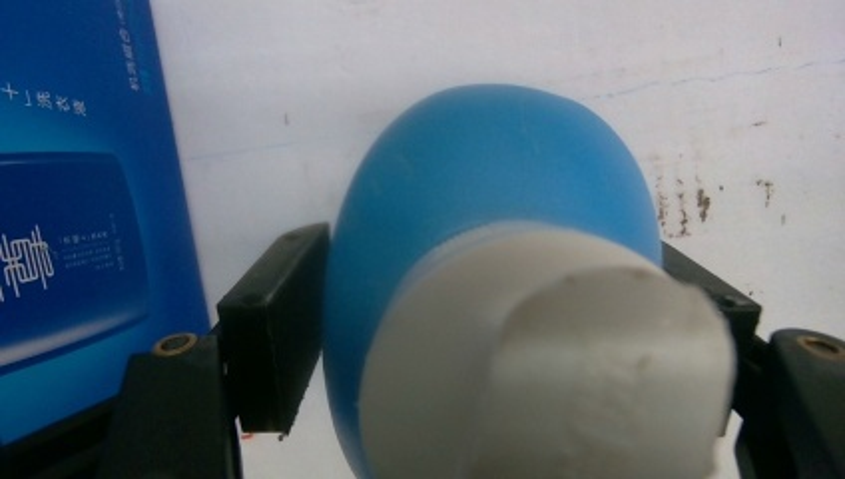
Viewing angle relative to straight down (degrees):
8
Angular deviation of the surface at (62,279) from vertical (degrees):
1
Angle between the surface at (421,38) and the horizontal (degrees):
0
